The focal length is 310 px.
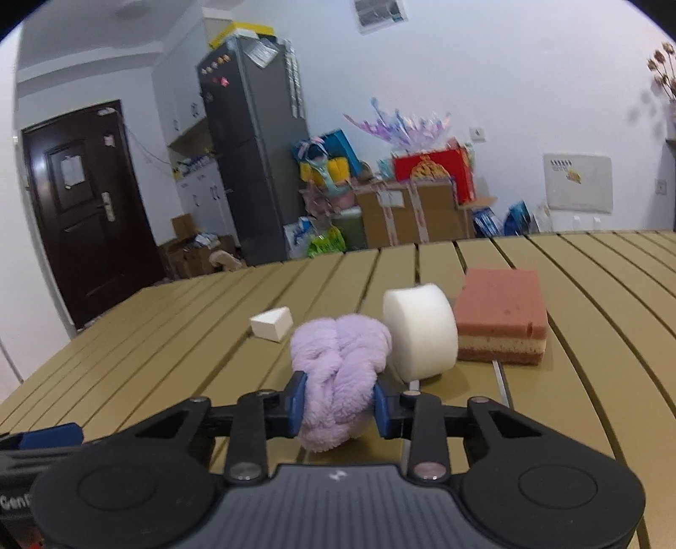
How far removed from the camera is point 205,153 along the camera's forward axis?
8.729ft

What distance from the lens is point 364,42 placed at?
62.22 inches

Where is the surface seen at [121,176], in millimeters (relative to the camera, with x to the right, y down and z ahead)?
(-2297, -1356, 2504)

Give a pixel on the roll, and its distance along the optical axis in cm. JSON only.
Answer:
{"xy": [421, 330], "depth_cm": 17.6}

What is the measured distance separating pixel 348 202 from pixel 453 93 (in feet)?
3.308

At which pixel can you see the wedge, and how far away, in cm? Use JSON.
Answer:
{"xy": [271, 323], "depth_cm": 30.4}

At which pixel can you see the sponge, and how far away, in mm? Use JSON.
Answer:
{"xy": [501, 315], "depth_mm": 194}

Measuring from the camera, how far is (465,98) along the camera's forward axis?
1471 mm

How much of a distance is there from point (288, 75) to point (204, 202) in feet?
5.047

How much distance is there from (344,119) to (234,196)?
1004mm

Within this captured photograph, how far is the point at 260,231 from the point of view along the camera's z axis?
2.219 metres

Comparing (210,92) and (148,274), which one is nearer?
(210,92)

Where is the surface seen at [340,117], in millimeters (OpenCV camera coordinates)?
(3, -1359, 1987)

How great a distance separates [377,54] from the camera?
159.4cm

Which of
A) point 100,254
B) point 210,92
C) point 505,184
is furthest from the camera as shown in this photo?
point 100,254

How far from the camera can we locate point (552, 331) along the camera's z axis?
0.212 meters

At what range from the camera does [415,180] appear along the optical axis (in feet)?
4.403

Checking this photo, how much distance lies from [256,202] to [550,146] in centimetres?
195.8

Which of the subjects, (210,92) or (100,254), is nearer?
(210,92)

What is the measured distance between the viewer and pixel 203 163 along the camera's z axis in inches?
103.38

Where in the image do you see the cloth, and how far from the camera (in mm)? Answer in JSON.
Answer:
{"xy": [338, 363], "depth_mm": 131}
